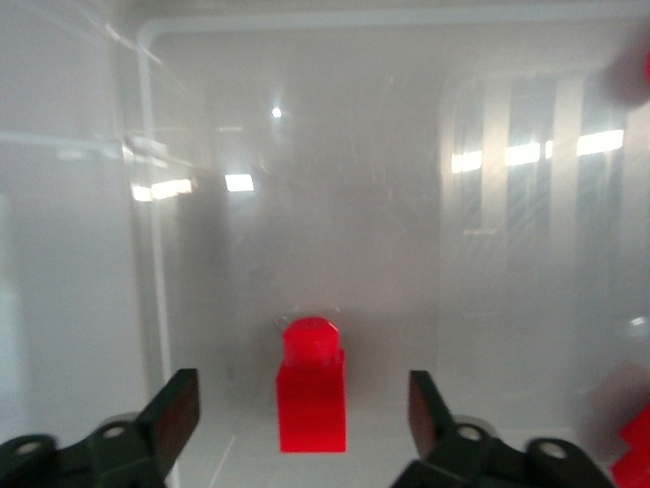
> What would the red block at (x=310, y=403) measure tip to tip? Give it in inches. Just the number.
2.4
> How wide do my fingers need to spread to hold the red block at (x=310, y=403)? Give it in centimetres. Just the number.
3.1
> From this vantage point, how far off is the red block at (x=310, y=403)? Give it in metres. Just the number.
0.176
